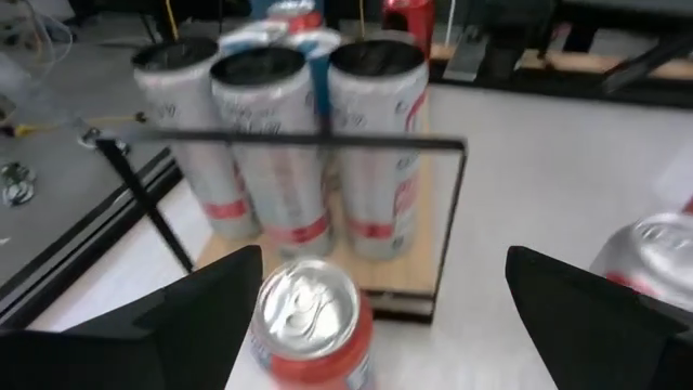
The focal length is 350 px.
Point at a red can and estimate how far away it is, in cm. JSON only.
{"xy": [401, 15], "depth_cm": 42.3}
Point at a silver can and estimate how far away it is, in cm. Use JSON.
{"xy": [379, 69], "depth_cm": 18.3}
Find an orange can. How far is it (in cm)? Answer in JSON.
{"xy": [311, 325], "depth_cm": 16.4}
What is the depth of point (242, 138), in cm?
18.2
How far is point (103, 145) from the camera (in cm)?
19.9
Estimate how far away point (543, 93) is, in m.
0.527
